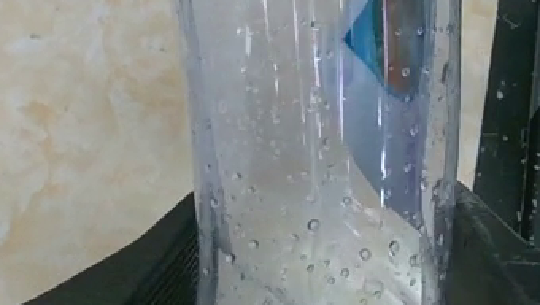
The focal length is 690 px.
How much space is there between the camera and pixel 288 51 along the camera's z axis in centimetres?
10.4

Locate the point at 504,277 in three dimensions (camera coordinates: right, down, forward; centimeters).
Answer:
(3.2, 1.7, 9.3)

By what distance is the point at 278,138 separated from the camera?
4.21 inches

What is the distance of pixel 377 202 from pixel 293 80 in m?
0.023

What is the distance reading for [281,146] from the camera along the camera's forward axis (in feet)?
0.351

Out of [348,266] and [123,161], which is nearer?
[348,266]

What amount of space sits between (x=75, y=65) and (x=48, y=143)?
0.057 m

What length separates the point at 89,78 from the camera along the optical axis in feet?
1.481

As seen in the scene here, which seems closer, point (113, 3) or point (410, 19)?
point (410, 19)

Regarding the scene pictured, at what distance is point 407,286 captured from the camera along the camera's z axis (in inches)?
4.35

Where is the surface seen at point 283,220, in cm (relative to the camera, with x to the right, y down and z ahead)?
(0.2, 1.0, 10.9)

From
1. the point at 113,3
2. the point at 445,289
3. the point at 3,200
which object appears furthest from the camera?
the point at 113,3

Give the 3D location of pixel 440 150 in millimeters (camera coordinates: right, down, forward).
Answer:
(29, 0, 113)

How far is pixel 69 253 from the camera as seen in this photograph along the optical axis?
40.2 cm

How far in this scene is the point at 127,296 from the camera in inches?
3.48

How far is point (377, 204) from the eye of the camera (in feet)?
0.356

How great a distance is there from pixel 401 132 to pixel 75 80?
1.231ft

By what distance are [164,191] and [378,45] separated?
0.330 meters

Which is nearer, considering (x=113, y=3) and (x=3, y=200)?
(x=3, y=200)

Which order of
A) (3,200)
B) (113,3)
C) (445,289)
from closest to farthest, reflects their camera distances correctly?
(445,289)
(3,200)
(113,3)

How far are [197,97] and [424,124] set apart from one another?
37mm

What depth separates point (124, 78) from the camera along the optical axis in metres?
0.453

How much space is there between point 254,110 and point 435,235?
3.7cm
